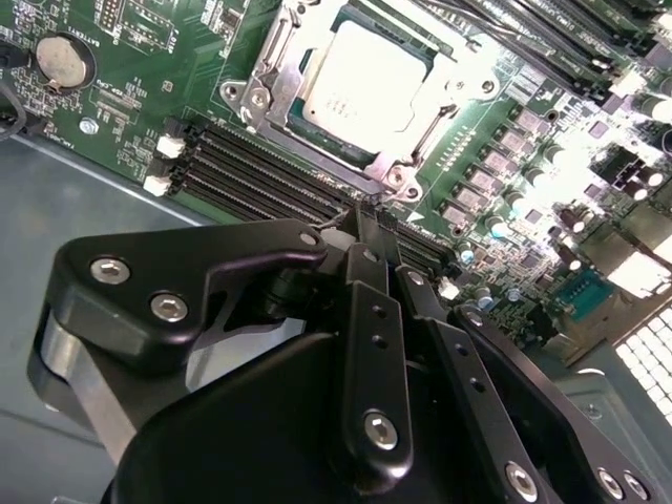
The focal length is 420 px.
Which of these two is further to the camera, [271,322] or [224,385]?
[271,322]

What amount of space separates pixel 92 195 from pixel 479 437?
0.194 meters

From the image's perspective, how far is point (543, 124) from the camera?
0.591ft

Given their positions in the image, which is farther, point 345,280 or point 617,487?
point 345,280

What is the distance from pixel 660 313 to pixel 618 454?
5.15 inches

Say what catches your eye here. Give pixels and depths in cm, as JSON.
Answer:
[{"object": "cpu cover", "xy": [417, 135], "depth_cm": 18.0}]

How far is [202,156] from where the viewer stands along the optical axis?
0.628ft

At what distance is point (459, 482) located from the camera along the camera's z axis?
0.070 meters

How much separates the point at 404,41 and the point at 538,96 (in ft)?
0.204

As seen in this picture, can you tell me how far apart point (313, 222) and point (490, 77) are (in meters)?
0.102

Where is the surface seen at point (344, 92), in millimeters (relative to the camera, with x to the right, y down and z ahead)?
(4, -64, 170)

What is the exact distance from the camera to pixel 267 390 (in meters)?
0.072

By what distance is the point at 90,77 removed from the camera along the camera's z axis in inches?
6.95

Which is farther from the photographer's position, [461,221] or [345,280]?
[461,221]

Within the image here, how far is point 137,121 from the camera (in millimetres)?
188

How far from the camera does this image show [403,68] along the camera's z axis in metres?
0.165

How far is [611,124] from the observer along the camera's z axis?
18.0 cm

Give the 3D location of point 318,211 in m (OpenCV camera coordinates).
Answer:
(-0.008, -0.018, 0.205)
